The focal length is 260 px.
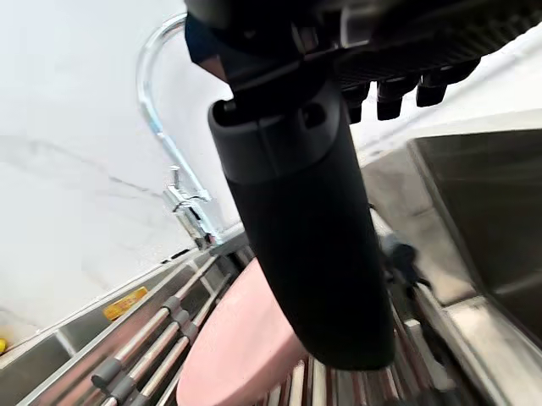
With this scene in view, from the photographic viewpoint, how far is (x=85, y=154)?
42.7 centimetres

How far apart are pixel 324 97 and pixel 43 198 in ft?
1.832

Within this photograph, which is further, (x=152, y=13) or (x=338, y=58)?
(x=152, y=13)

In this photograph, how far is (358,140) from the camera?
1.526 ft

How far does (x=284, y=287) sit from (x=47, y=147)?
1.762 ft

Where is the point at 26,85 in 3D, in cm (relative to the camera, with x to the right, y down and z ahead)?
(-40.2, -19.4, 40.2)

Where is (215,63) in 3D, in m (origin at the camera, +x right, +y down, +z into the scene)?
(-0.012, -0.027, 0.049)

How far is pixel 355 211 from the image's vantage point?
2.09 inches

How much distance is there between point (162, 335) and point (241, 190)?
0.913 ft

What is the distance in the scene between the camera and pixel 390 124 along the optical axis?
46.3cm

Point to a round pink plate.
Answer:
[237,347]

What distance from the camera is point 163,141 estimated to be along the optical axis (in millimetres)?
433

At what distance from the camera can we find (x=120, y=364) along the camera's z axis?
0.745 ft

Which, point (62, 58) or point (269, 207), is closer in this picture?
point (269, 207)

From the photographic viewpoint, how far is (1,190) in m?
0.422

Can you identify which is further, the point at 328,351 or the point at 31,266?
the point at 31,266

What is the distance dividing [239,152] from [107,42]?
505mm

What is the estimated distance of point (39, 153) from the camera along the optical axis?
0.420m
